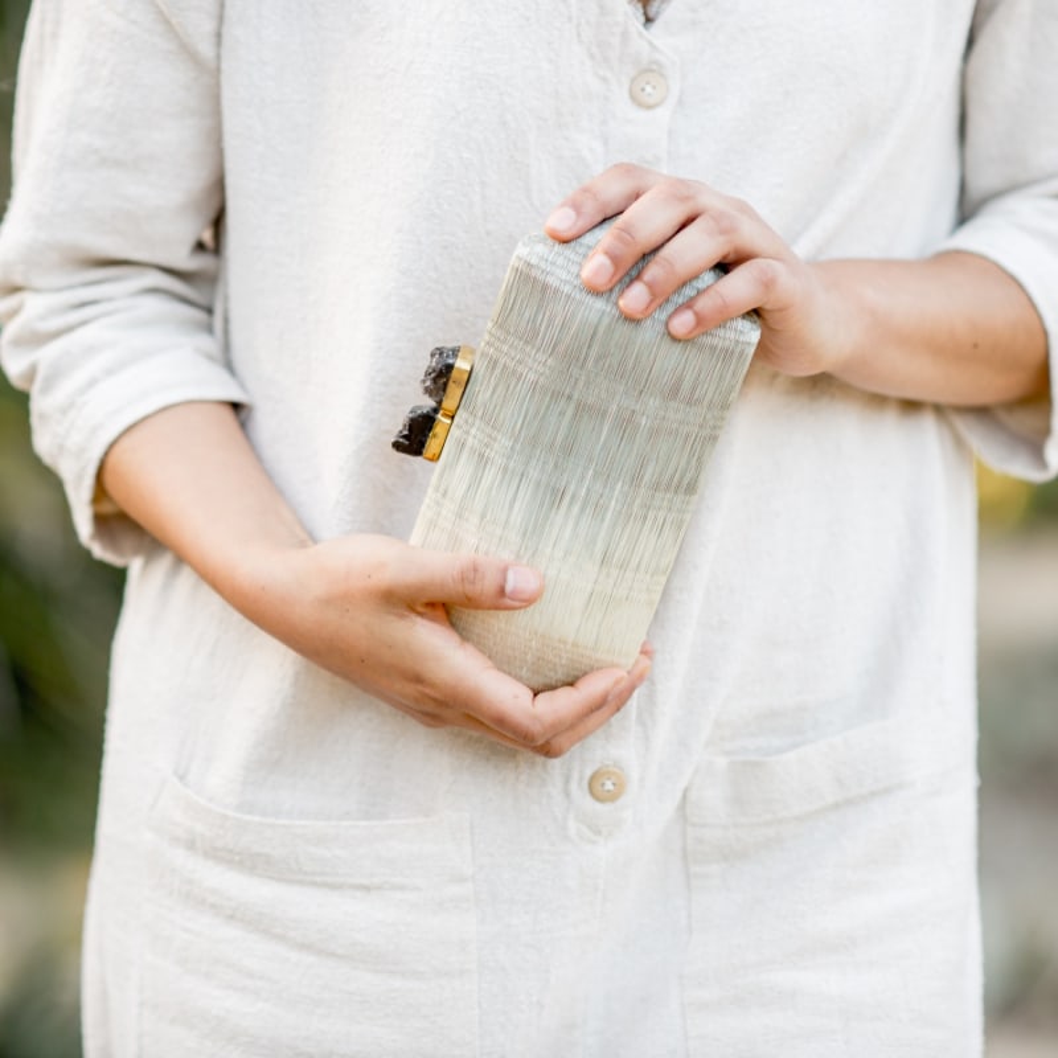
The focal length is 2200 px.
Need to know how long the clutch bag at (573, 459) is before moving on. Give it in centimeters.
19.5 centimeters
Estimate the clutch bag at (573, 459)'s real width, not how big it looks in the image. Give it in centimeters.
12.8 centimeters
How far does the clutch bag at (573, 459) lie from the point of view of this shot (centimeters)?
90.8 centimeters
